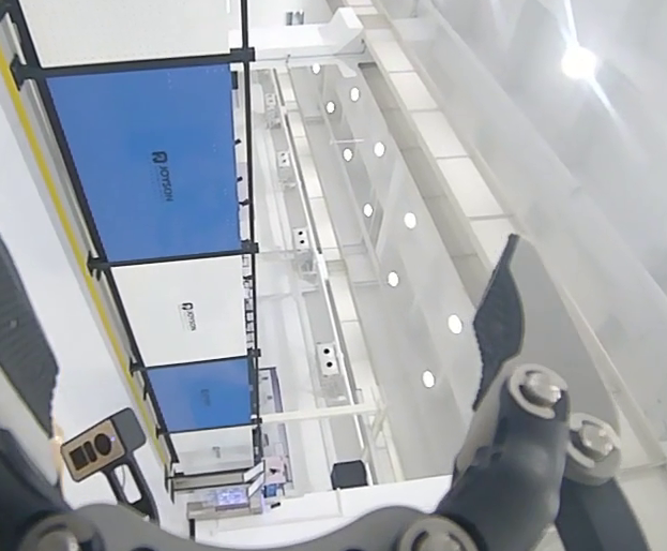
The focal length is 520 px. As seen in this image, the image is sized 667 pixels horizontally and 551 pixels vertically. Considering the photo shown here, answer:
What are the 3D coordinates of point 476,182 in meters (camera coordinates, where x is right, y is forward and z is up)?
(1.802, 6.736, 1.177)

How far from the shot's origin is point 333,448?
7010 mm

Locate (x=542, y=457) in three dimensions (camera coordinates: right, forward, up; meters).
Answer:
(0.029, 0.081, -0.026)

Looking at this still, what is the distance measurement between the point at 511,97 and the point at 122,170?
498.8cm

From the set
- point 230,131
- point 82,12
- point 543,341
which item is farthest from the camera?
point 230,131

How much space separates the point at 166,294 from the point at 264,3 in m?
5.60

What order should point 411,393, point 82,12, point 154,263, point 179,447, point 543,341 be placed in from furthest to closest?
point 411,393 → point 179,447 → point 154,263 → point 82,12 → point 543,341

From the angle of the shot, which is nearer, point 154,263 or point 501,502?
point 501,502

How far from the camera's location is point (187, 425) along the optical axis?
516.1 cm

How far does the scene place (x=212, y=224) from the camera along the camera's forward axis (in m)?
3.35

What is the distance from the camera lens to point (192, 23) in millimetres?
2275

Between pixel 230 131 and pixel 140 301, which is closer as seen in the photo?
pixel 230 131

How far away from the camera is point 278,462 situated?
6.74 meters

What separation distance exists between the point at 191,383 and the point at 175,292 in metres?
1.12

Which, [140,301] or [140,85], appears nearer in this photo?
[140,85]

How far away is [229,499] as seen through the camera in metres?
6.31

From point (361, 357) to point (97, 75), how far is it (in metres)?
5.86

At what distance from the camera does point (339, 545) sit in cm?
6.9

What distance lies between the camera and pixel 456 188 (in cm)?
666.2

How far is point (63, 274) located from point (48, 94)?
109.3cm

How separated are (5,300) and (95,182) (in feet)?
10.29

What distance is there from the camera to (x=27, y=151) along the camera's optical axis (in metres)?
2.37

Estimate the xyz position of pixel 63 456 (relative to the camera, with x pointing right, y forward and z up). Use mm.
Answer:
(-220, 406, -151)
